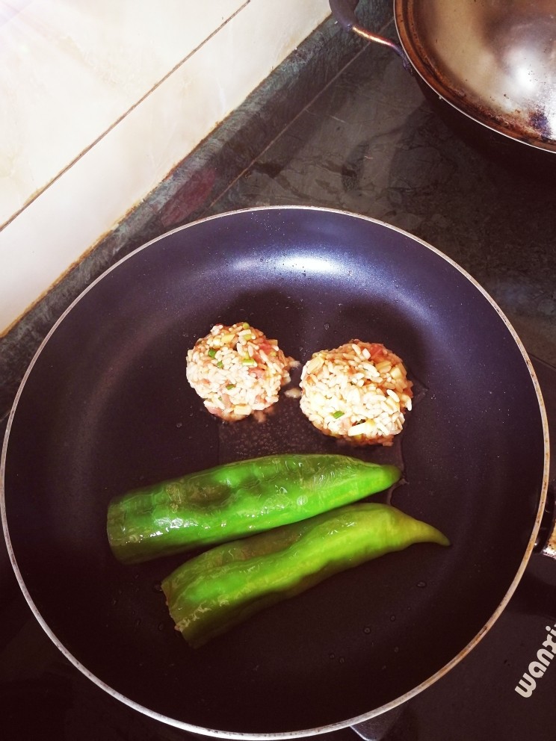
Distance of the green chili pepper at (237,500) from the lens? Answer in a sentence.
The distance from the camera to the green chili pepper at (237,500) comes out to 457 millimeters.

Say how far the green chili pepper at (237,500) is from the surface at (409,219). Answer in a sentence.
The real-world distance between the green chili pepper at (237,500) and the surface at (409,219) is approximately 213 millimeters.

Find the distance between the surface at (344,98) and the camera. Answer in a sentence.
Seen from the camera, the surface at (344,98) lies at a depth of 591 millimeters.

